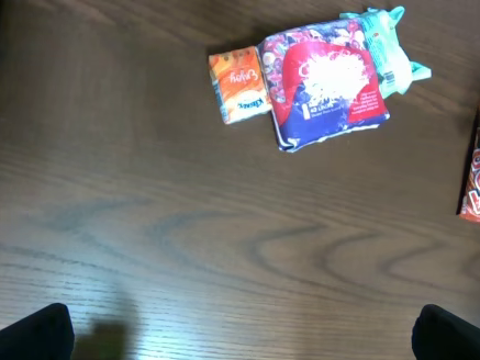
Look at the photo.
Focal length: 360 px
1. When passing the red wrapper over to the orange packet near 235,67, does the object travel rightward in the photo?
no
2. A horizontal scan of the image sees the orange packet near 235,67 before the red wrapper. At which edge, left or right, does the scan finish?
right
